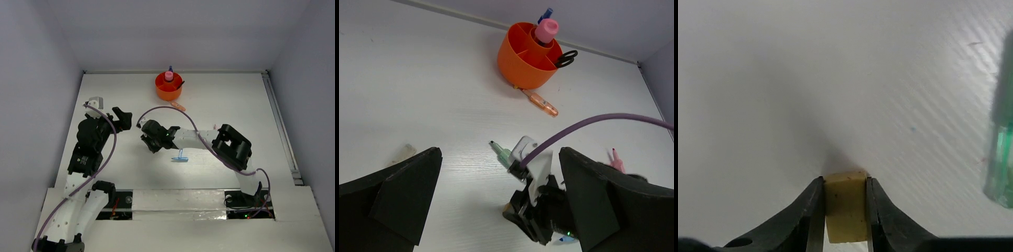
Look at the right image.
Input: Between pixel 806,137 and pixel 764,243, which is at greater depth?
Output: pixel 806,137
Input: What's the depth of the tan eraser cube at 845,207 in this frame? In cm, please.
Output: 13.7 cm
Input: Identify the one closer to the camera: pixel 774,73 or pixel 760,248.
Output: pixel 760,248
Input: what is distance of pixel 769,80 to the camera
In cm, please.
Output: 14.5 cm
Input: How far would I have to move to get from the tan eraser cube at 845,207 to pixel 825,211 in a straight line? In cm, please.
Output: 0.9 cm
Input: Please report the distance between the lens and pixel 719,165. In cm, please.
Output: 15.7 cm
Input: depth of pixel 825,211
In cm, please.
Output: 13.5 cm
